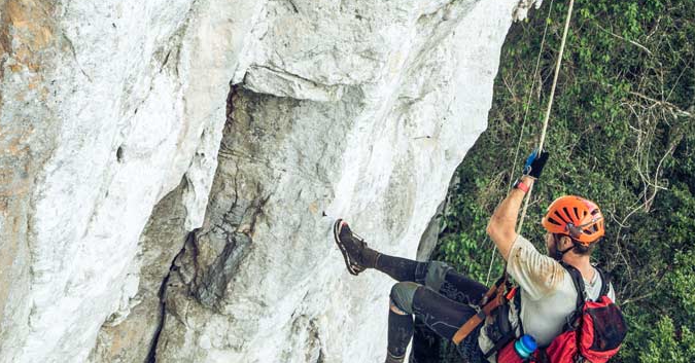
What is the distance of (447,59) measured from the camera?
6373 mm

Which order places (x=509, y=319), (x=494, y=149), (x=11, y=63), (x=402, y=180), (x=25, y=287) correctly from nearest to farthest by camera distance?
1. (x=11, y=63)
2. (x=25, y=287)
3. (x=509, y=319)
4. (x=402, y=180)
5. (x=494, y=149)

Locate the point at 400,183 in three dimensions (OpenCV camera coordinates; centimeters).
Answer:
(45, 2, 641)

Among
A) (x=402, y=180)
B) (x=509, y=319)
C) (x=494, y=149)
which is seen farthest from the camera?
(x=494, y=149)

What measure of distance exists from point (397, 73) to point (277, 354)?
234cm

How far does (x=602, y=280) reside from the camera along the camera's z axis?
14.1 ft

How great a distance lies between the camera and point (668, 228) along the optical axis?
9515 mm

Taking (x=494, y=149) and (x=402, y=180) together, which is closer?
(x=402, y=180)

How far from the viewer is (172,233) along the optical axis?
471 centimetres

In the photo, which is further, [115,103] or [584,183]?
[584,183]

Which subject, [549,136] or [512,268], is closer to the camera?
[512,268]

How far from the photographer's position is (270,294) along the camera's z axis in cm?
504

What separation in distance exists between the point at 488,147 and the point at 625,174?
188cm

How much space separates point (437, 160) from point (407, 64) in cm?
201

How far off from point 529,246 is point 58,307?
8.10 feet

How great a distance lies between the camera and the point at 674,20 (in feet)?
32.5

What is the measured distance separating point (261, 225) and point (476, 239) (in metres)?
4.71

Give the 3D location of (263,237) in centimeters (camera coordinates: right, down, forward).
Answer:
(-56, 37, 491)

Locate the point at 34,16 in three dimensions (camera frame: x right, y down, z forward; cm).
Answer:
(-122, -64, 291)

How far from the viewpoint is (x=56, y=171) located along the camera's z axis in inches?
128

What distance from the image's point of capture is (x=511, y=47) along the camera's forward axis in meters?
9.42

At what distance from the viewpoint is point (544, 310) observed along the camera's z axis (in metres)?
4.14

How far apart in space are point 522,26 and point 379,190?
14.4 feet
